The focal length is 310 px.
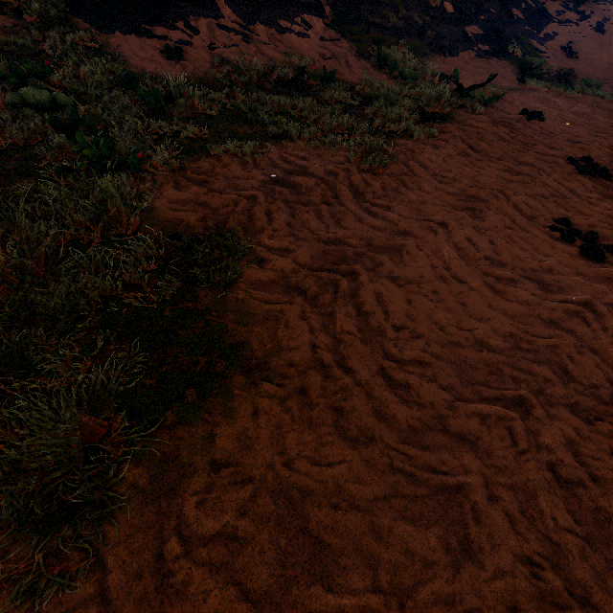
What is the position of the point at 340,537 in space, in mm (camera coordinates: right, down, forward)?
(145, 985, 1306)

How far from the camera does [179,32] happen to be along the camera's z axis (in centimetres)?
595

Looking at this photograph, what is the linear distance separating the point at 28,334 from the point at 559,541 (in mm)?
2890

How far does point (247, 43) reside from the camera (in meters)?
6.46

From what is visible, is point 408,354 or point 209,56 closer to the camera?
point 408,354

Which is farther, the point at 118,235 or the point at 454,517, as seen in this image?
the point at 118,235

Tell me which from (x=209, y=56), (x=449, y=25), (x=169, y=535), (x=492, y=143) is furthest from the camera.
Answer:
(x=449, y=25)

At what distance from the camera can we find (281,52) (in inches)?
264

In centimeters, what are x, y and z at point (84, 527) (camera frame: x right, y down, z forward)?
(-90, 89, 124)

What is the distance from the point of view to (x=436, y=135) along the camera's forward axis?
5.08m

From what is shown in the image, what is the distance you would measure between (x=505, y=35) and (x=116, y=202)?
1486 cm

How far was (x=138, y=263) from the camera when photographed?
221cm

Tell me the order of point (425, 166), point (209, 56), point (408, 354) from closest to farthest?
point (408, 354) < point (425, 166) < point (209, 56)

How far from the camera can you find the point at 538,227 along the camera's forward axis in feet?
11.1

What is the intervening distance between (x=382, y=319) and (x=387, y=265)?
63 cm

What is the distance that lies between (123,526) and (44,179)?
3179mm

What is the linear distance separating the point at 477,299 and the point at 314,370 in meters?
1.50

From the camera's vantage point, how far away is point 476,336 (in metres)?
2.15

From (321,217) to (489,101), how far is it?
6.68m

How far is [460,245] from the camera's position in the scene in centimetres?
294

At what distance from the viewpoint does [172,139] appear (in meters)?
3.86

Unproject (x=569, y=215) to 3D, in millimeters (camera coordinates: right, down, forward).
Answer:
(3113, -1083, 3629)

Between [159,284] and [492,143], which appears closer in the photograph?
[159,284]
